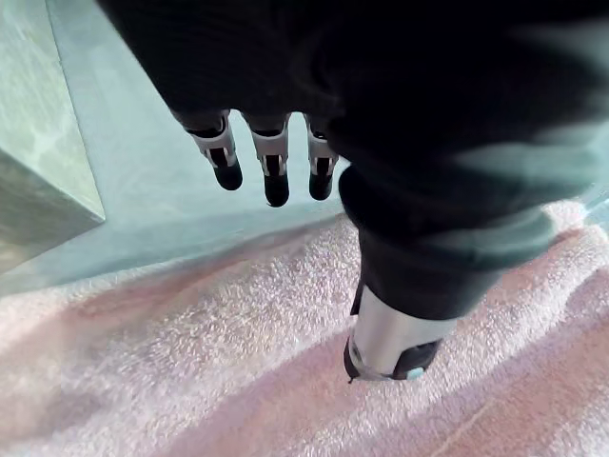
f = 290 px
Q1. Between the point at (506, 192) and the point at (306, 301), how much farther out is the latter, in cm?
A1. 11.2

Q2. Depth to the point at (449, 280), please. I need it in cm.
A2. 6.6

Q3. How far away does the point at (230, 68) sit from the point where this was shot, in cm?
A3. 7.0

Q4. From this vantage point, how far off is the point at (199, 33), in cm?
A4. 6.4

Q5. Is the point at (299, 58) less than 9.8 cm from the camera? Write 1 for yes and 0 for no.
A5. 1

